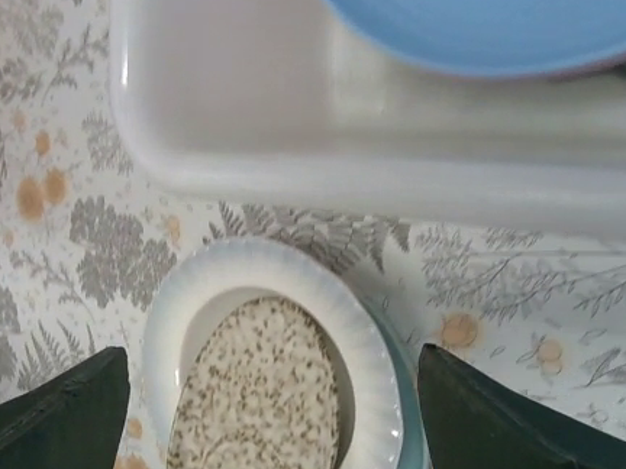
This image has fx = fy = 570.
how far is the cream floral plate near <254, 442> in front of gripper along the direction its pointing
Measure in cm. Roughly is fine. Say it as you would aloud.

Six centimetres.

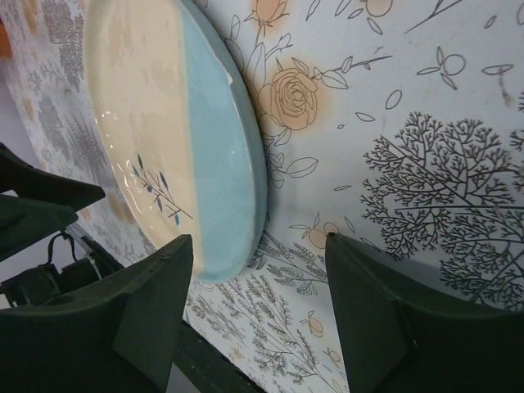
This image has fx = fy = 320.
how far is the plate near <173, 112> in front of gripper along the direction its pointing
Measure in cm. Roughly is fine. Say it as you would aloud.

Nine centimetres.

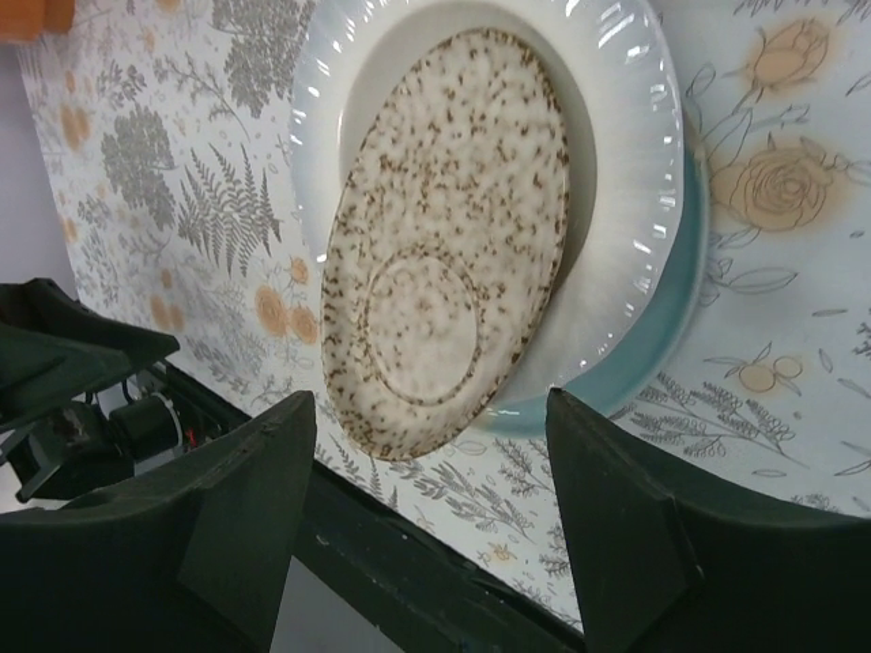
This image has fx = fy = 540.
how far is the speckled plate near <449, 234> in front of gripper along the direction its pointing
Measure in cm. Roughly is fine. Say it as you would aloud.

Nine centimetres.

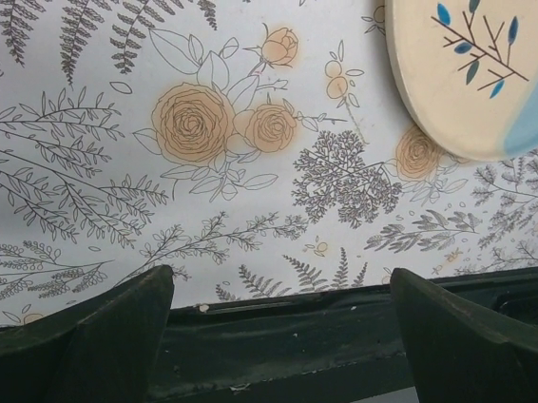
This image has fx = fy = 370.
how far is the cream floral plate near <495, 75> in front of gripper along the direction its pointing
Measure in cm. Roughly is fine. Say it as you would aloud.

Fourteen centimetres.

